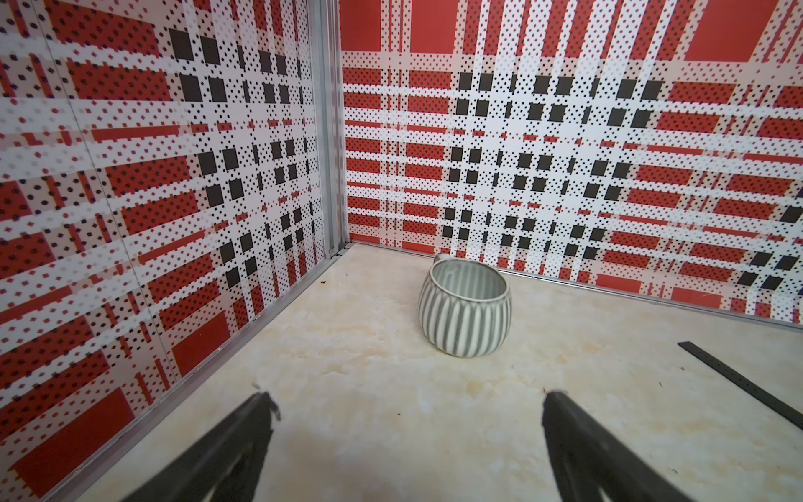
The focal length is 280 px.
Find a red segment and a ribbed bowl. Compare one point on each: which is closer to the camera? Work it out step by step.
Red segment: at (190, 351), depth: about 32.7 cm
Ribbed bowl: at (464, 300), depth: about 26.9 cm
Comparison: 26.9 < 32.7
Closer to the camera: ribbed bowl
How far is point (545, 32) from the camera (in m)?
0.384
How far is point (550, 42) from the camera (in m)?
0.388
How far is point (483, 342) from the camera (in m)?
0.282
